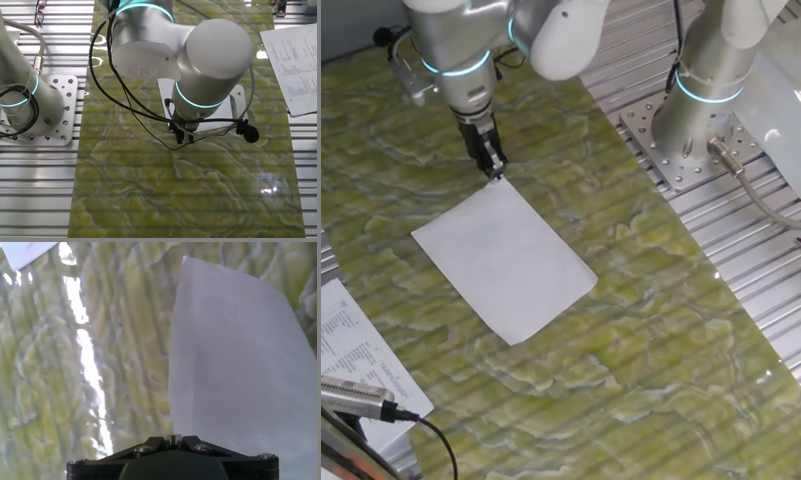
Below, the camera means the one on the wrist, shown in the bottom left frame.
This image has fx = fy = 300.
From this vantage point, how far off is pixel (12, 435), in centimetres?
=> Approximately 62.1 cm.
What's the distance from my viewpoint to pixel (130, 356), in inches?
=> Around 19.8 in.
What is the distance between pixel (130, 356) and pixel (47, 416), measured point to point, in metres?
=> Roughly 0.213 m in a straight line.
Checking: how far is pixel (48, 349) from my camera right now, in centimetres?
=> About 55.8 cm.
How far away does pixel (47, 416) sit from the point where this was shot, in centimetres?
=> Approximately 58.3 cm.
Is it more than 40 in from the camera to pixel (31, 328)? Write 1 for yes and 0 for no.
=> 0
